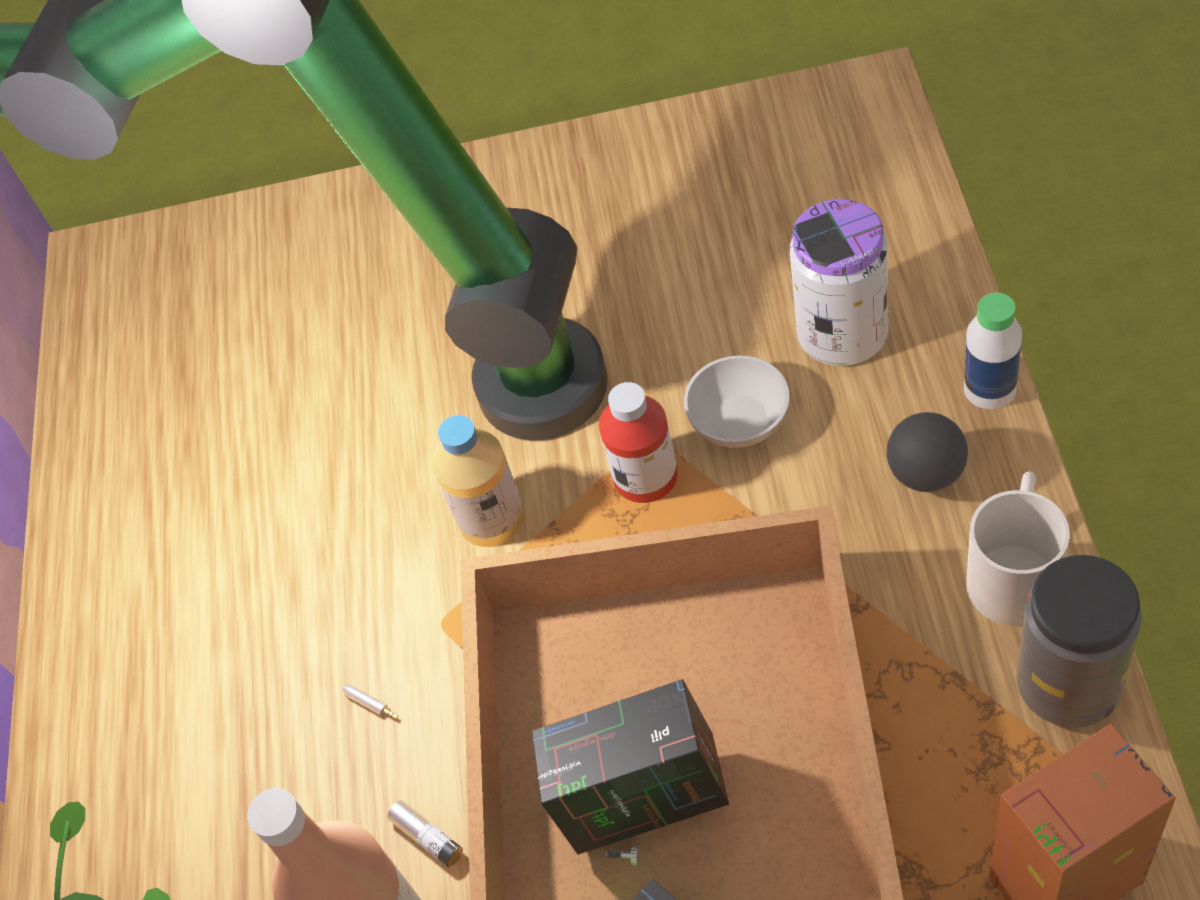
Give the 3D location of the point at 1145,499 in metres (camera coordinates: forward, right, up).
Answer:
(2.067, 0.701, -0.064)

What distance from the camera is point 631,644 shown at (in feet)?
4.31

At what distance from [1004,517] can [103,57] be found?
76.9cm

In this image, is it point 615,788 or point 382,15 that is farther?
point 382,15

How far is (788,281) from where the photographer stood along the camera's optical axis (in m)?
1.50

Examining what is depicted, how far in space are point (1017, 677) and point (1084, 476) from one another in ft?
3.05

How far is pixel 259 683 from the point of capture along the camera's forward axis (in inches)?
53.25

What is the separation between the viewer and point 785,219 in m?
1.55

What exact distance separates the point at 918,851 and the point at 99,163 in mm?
2039

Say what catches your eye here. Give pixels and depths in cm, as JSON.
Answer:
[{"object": "ball", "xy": [927, 452], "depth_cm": 130.5}, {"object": "box", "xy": [628, 767], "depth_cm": 115.2}]

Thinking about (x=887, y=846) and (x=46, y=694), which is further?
(x=46, y=694)

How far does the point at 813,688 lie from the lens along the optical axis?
1.27 metres

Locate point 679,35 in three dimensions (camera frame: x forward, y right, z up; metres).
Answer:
(2.681, 0.133, 0.691)

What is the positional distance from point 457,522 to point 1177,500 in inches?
43.24

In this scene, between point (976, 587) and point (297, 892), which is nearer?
point (297, 892)

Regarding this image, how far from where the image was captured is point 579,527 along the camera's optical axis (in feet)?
4.55

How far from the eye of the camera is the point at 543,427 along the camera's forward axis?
1.43 meters

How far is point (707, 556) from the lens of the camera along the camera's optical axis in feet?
4.28
